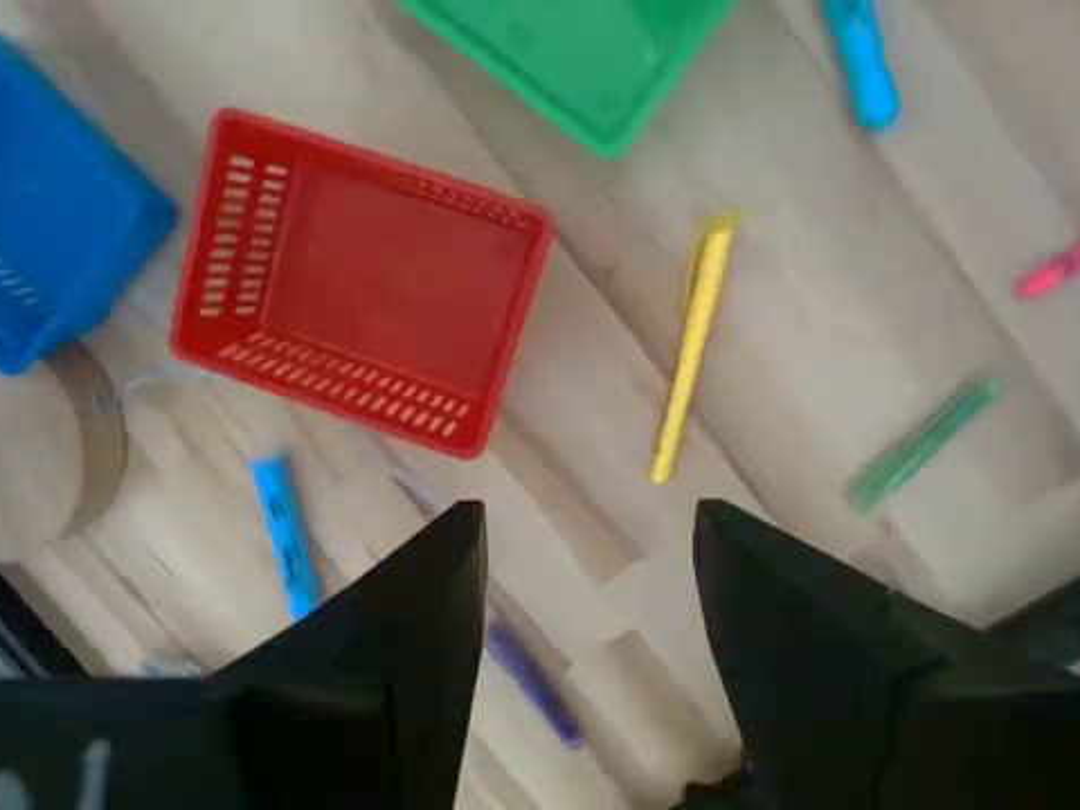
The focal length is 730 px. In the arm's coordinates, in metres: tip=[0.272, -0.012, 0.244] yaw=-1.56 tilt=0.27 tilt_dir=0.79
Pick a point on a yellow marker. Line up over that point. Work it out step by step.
Yellow marker: at (694, 347)
Spot straight below the gripper: (652, 367)
Offset right in the image ≈ 0.019 m
Offset up in the image ≈ 0.010 m
Image right, in the arm's axes = (cos(yaw), sin(yaw)) = (cos(-1.56), sin(-1.56)) = (0.011, -1.000)
Image up, in the arm's axes = (-sin(yaw), cos(yaw)) = (1.000, 0.011)
Move = offset right × image right + offset up × image up = 0.019 × (0.011, -1.000) + 0.010 × (1.000, 0.011) = (0.010, -0.019) m
Goal = tip + move = (0.272, -0.012) + (0.010, -0.019) = (0.282, -0.031) m
Length of the move = √(0.010² + (-0.019)²) = 0.021 m
Lined up before the move (within 0.02 m)? 0.021 ≥ 0.02, so no
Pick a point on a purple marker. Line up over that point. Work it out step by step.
Purple marker: at (529, 678)
Spot straight below the gripper: (652, 367)
Offset right in the image ≈ -0.063 m
Offset up in the image ≈ -0.171 m
Image right, in the arm's axes = (cos(yaw), sin(yaw)) = (cos(-1.56), sin(-1.56)) = (0.011, -1.000)
Image up, in the arm's axes = (-sin(yaw), cos(yaw)) = (1.000, 0.011)
Move = offset right × image right + offset up × image up = -0.063 × (0.011, -1.000) + (-0.171) × (1.000, 0.011) = (-0.172, 0.061) m
Goal = tip + move = (0.272, -0.012) + (-0.172, 0.061) = (0.100, 0.049) m
Length of the move = √((-0.172)² + 0.061²) = 0.182 m
Lined up before the move (within 0.02 m)? 0.182 ≥ 0.02, so no
